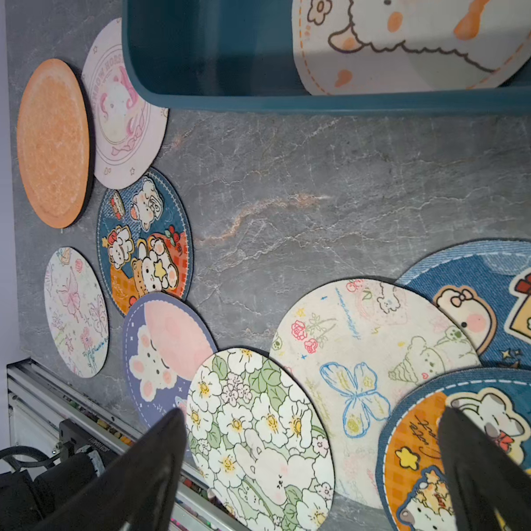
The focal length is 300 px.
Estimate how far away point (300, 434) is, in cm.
26.5
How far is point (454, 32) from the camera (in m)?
0.186
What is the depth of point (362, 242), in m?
0.226
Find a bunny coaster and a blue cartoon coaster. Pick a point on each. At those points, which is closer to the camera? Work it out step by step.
Bunny coaster: pixel (363, 340), depth ≈ 23.1 cm
Blue cartoon coaster: pixel (145, 249), depth ≈ 34.7 cm
Comparison: 23.1 < 34.7
Closer to the camera: bunny coaster
